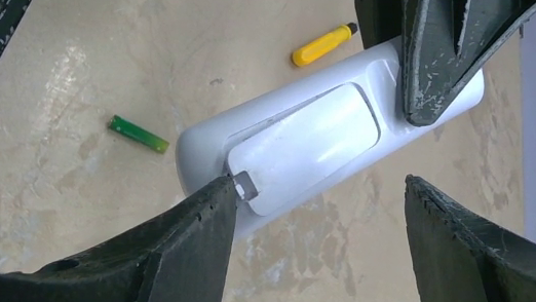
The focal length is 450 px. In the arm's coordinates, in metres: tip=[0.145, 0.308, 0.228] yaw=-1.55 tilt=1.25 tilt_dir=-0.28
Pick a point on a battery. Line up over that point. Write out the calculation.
Battery: at (137, 134)
Where the gripper would land: (285, 192)
Gap right in the picture ≈ 0.008 m, ignoring height (the point only appears left of the landing spot because of the viewpoint)
Gap up in the picture ≈ 0.059 m
Picture right, in the arm's axes = (cos(yaw), sin(yaw)) = (cos(-1.55), sin(-1.55)) = (0.021, -1.000)
Picture up, in the arm's axes = (-sin(yaw), cos(yaw)) = (1.000, 0.021)
Move = gap right × picture right + gap up × picture up = 0.008 × (0.021, -1.000) + 0.059 × (1.000, 0.021) = (0.059, -0.007) m
Target = tip + move = (0.145, 0.308) + (0.059, -0.007) = (0.204, 0.301) m
Distance to move = √(0.059² + (-0.007)²) = 0.059 m
Lined up already (within 0.02 m)? 0.059 ≥ 0.02, so no
